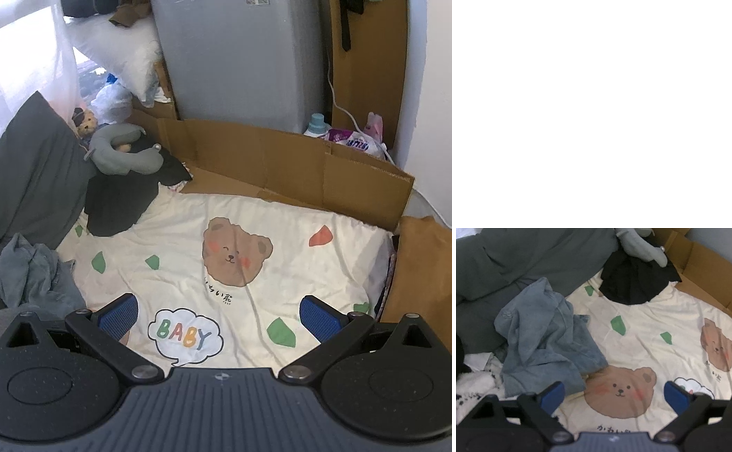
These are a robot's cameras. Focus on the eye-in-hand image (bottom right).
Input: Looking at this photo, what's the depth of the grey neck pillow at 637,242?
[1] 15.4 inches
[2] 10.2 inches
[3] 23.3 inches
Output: [3]
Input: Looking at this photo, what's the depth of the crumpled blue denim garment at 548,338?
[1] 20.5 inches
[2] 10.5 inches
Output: [1]
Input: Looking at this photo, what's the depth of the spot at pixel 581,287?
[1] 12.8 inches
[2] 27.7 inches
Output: [2]
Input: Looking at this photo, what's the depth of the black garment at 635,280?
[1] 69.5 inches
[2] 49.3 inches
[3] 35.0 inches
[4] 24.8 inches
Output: [4]
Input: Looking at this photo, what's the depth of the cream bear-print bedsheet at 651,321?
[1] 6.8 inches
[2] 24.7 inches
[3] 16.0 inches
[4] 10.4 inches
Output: [2]
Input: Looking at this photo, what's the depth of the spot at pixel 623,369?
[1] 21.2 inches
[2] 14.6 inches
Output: [1]
